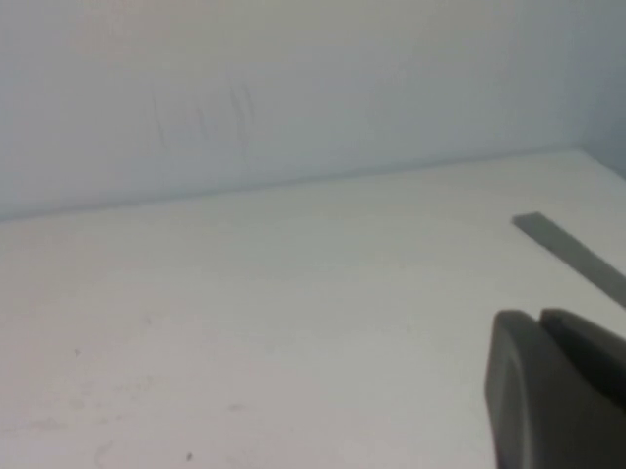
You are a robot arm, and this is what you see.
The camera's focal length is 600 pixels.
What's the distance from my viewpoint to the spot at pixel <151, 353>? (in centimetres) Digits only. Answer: 49.3
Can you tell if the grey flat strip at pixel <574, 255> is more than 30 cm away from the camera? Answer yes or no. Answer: yes
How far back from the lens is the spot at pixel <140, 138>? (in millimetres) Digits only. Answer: 697
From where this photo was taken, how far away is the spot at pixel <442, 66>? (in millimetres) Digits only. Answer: 725
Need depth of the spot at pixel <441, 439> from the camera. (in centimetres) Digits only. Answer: 36.8
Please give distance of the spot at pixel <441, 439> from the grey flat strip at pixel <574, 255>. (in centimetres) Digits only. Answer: 27.3
